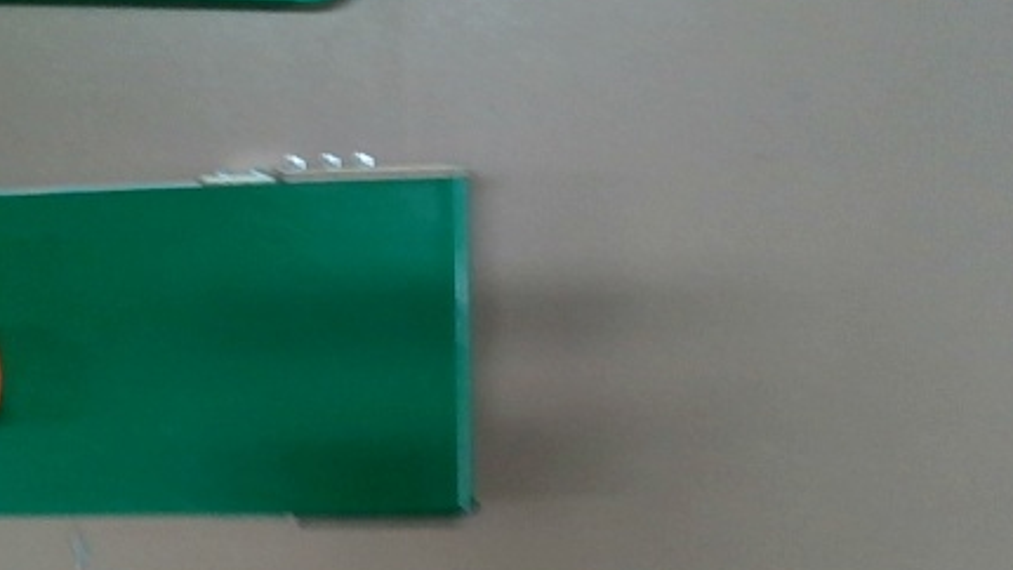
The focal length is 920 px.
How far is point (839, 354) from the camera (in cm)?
45.0
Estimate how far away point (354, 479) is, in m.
0.41
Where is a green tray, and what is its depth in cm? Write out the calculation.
Position in the image: (220, 349)
Opposite edges: (38, 193), (44, 511)
Apparent size = sqrt((44 - 38)**2 + (511 - 193)**2) = 318 px
Actual size ~ 14.4 cm
Depth = focal length * actual size / apparent size = 920 * 14.4 / 318 = 41.7 cm
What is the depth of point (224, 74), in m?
0.44
